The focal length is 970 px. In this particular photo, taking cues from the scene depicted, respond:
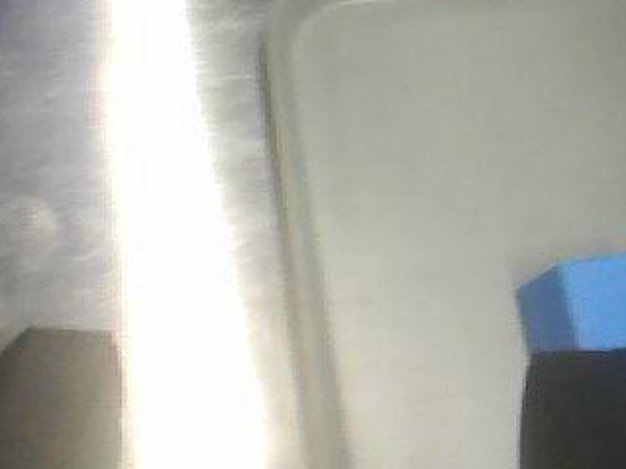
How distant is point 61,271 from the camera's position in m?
0.275

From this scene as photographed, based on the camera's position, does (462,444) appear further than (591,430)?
Yes

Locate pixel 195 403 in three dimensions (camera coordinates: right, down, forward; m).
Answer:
(-0.032, 0.047, 0.273)

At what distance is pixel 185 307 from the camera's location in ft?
0.915

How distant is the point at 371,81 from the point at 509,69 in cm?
4.6

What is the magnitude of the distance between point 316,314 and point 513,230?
0.219 feet

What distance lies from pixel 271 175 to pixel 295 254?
28 mm

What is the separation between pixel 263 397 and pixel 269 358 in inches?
0.44

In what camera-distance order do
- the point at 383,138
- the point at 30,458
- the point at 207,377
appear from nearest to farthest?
the point at 30,458, the point at 207,377, the point at 383,138

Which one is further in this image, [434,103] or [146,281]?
[434,103]

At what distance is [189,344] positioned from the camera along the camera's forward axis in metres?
0.276

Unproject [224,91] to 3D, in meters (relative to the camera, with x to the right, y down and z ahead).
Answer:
(-0.027, -0.045, 0.298)

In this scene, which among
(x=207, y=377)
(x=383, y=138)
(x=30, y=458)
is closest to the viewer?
(x=30, y=458)

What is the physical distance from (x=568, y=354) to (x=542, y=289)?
0.525 feet

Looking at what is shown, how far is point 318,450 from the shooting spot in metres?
0.272

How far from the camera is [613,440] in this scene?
0.097 metres

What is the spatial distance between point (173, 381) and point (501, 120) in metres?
0.129

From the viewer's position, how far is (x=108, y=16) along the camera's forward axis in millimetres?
298

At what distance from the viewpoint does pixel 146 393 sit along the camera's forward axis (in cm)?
27.1

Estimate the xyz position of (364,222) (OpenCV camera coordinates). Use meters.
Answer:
(0.016, -0.004, 0.288)

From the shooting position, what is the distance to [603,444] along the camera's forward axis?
0.097 meters

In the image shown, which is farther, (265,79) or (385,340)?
(265,79)

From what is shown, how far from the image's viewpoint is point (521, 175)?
0.300m
